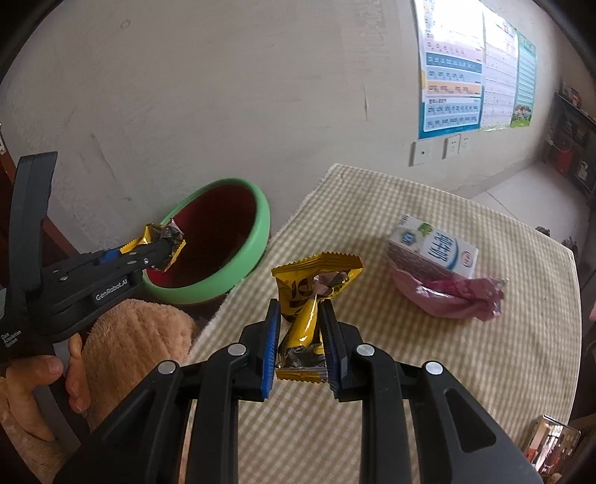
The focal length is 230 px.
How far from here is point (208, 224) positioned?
18.37 inches

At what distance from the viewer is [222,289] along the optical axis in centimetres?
28.1

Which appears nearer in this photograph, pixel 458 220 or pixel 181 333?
pixel 181 333

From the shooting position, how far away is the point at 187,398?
0.202 feet

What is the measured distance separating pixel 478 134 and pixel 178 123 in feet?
3.41

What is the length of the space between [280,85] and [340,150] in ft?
0.74

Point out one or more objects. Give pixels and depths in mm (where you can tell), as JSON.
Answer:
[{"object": "bin", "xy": [224, 253], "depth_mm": 526}, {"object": "milk carton", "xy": [432, 253], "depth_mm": 225}, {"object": "phone", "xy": [551, 447]}, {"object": "checked table", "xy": [428, 343], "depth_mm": 201}, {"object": "pink wrapper", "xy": [458, 298], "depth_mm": 195}, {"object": "tan fuzzy sleeve", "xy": [142, 331], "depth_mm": 189}]

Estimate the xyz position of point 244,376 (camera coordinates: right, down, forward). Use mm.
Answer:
(-19, 43, 69)

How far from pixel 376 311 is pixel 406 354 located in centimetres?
6.1

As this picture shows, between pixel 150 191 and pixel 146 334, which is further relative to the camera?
pixel 150 191

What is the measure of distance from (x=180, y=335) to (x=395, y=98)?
0.67 meters

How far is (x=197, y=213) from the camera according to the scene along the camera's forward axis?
0.44 metres

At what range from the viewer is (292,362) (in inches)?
3.90

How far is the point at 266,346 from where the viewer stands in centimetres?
8.2

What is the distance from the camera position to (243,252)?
0.29 meters

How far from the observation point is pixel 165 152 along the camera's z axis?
37.9cm

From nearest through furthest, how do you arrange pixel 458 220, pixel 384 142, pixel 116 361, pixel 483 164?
pixel 116 361 < pixel 458 220 < pixel 384 142 < pixel 483 164

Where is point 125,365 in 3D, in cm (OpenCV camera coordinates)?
(-17.0, 11.2, 15.6)
